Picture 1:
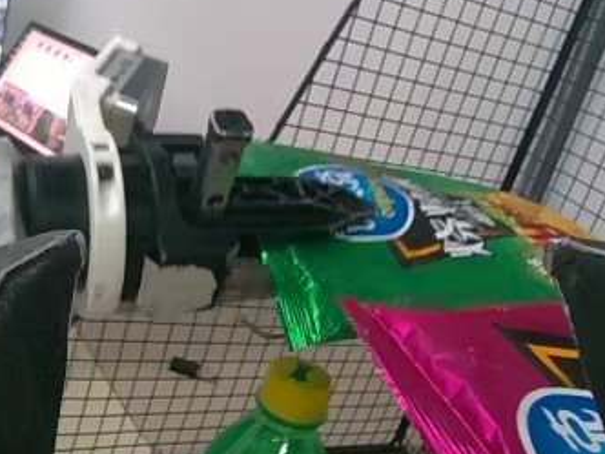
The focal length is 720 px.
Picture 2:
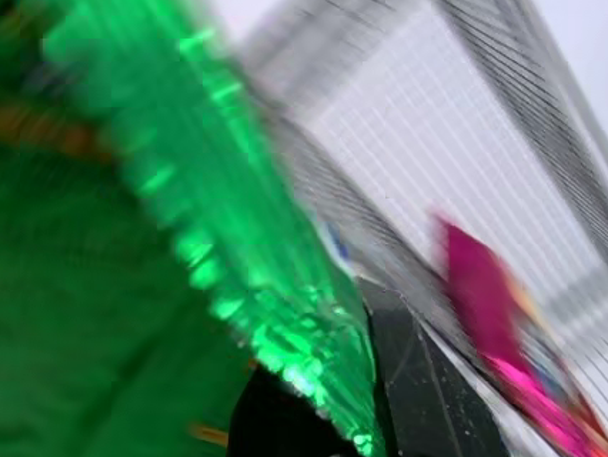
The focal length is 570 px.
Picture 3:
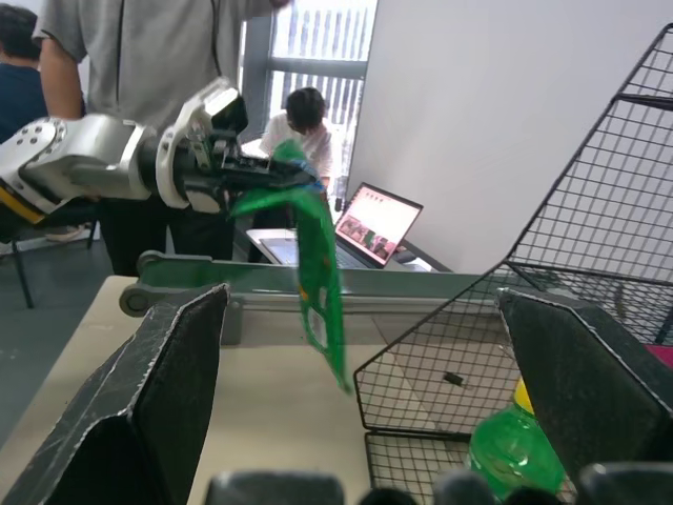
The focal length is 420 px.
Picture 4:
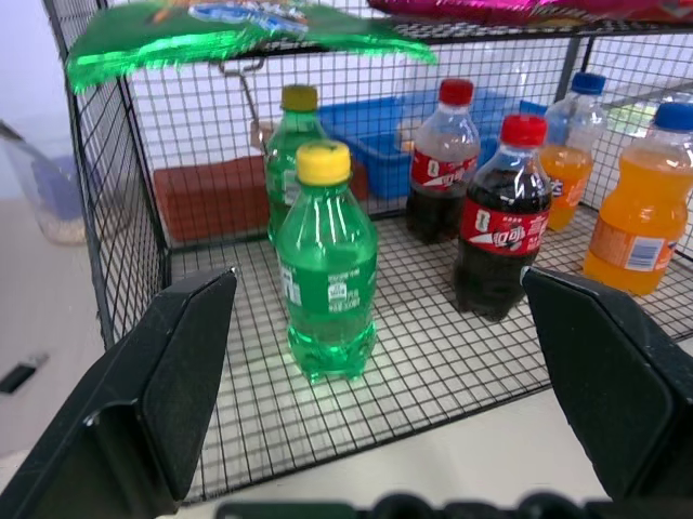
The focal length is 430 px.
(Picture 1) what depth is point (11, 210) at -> about 0.212 meters
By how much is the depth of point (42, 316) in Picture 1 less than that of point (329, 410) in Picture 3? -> 0.336 meters
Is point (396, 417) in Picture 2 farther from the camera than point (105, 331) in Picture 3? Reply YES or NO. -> NO
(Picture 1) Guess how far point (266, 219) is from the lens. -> about 0.247 meters
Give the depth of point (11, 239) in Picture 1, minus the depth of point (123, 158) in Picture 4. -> -0.099 meters
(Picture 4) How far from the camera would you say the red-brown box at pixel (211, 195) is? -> about 0.423 meters
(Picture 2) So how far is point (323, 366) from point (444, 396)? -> about 0.016 meters
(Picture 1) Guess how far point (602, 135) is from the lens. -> about 0.781 meters
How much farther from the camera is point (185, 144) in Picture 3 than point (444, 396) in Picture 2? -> 0.253 meters
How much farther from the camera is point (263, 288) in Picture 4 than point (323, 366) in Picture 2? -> 0.315 meters
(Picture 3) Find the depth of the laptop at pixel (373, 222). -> about 1.214 meters
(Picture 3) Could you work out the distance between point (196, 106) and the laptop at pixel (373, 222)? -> about 0.937 meters
